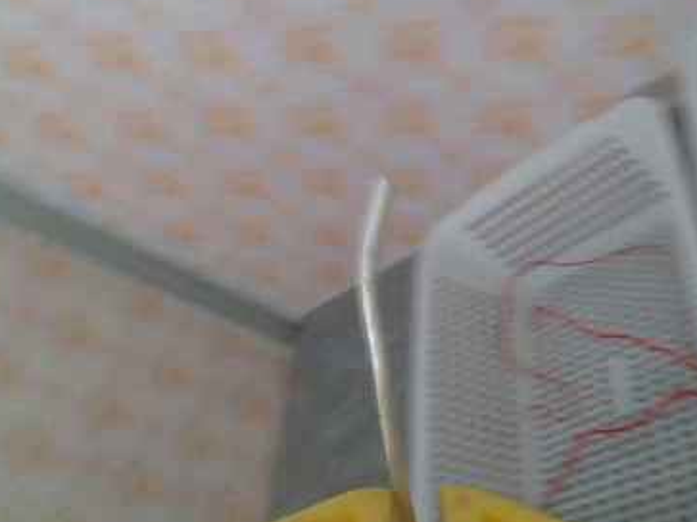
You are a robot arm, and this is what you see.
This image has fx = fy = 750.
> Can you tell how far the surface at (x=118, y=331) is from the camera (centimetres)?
The camera is 95.3 cm from the surface at (x=118, y=331).
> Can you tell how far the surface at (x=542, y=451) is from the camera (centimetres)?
The camera is 61.5 cm from the surface at (x=542, y=451).
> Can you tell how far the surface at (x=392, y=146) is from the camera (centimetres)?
The camera is 76.8 cm from the surface at (x=392, y=146).
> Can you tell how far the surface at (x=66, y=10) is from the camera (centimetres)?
The camera is 68.3 cm from the surface at (x=66, y=10).
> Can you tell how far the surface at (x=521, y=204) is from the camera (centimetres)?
The camera is 65.5 cm from the surface at (x=521, y=204).
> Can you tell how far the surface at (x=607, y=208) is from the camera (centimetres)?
The camera is 63.2 cm from the surface at (x=607, y=208).
